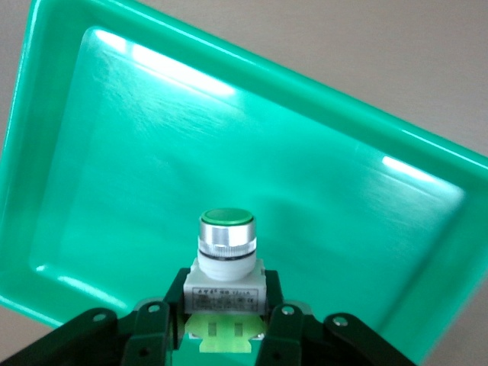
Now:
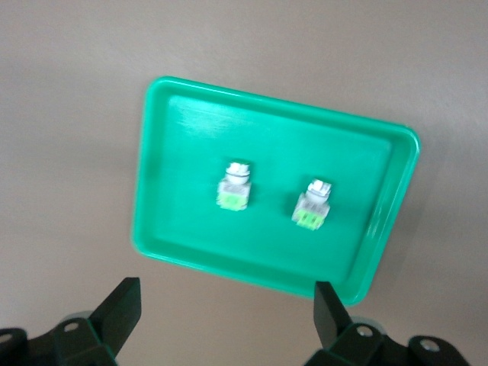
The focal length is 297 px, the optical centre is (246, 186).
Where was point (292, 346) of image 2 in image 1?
out of view
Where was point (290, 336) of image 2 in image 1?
out of view
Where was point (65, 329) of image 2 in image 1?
on the gripper
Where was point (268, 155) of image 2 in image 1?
[247, 169]
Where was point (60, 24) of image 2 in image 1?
out of view
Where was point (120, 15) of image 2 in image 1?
out of view
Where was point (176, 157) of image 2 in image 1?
[84, 141]
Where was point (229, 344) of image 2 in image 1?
out of view
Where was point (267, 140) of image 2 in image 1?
[250, 143]
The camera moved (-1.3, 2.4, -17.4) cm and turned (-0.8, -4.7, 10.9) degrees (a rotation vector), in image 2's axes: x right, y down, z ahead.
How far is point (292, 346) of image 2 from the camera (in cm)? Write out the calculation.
In image 1: out of view, so can't triangulate
Depth ≈ 47.3 cm
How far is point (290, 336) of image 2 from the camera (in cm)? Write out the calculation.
In image 1: out of view, so can't triangulate
Depth ≈ 46.8 cm
